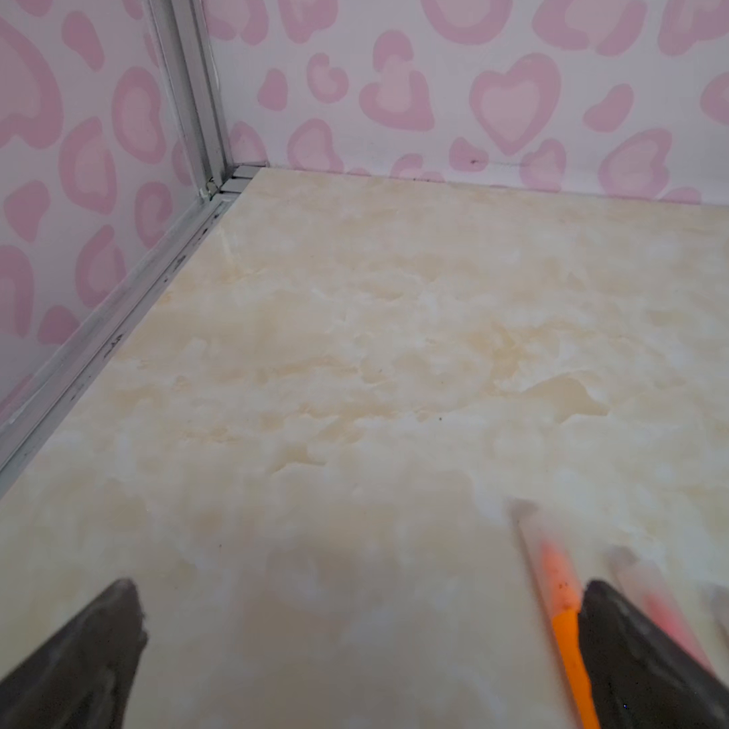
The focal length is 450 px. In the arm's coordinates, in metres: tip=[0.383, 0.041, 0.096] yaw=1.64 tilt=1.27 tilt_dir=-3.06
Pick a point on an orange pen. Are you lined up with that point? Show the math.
Orange pen: at (548, 557)
Where the gripper would land if it went straight down: (357, 708)
Offset right in the image ≈ 0.078 m
Offset up in the image ≈ 0.045 m
Image right, in the arm's axes = (cos(yaw), sin(yaw)) = (cos(1.64), sin(1.64)) = (-0.069, 0.998)
Image up, in the arm's axes = (-sin(yaw), cos(yaw)) = (-0.998, -0.069)
Move = offset right × image right + offset up × image up = 0.078 × (-0.069, 0.998) + 0.045 × (-0.998, -0.069) = (-0.050, 0.075) m
Goal = tip + move = (0.383, 0.041) + (-0.050, 0.075) = (0.333, 0.116) m
Length of the move = √((-0.050)² + 0.075²) = 0.090 m
Lined up (within 0.02 m)? 0.090 ≥ 0.02, so no
